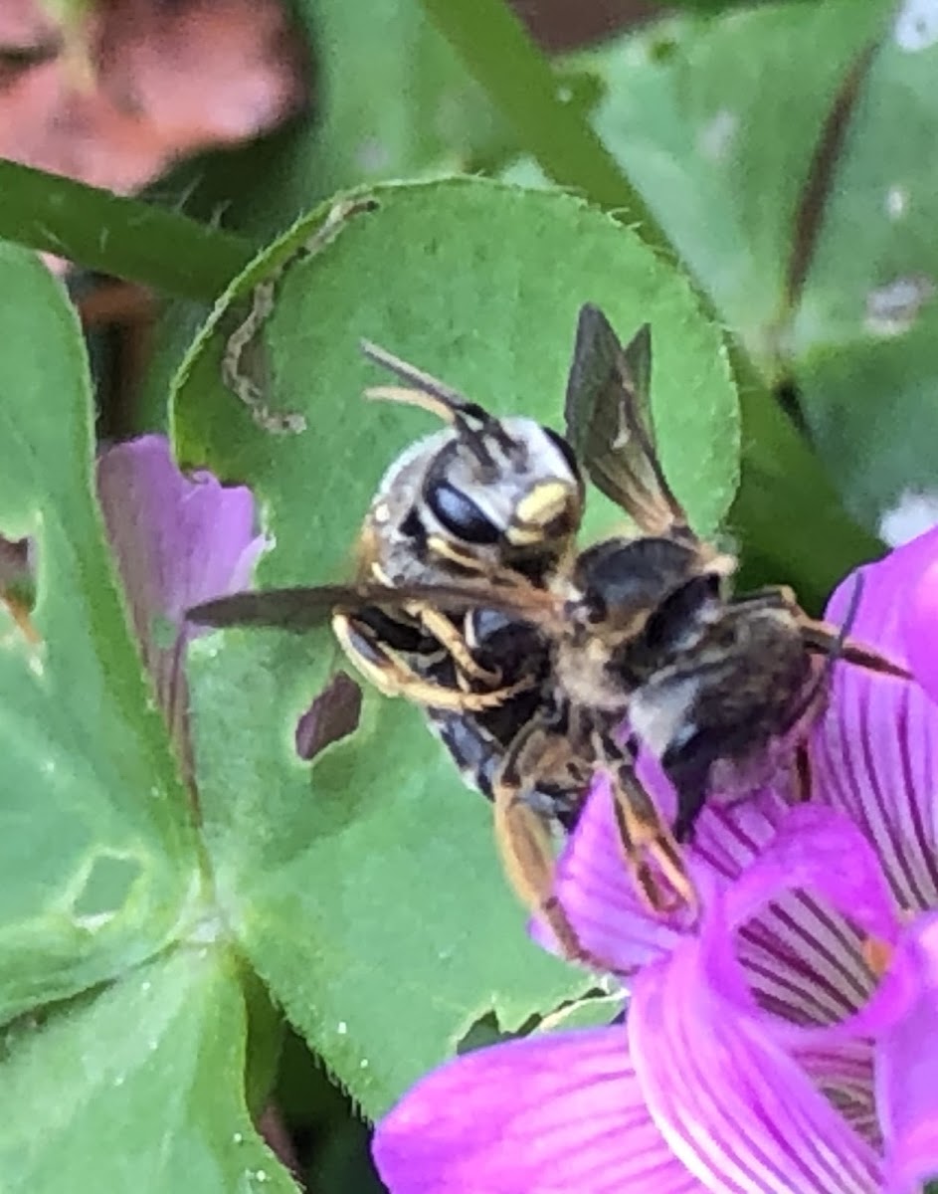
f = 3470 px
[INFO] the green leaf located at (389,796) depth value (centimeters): 8.2
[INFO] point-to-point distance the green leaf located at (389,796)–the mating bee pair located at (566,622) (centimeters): 1.5
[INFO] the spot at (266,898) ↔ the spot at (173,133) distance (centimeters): 3.6
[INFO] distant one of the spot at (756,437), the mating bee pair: spot at (756,437)
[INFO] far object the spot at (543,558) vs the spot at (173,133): spot at (173,133)
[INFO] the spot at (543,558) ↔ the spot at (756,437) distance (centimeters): 2.1
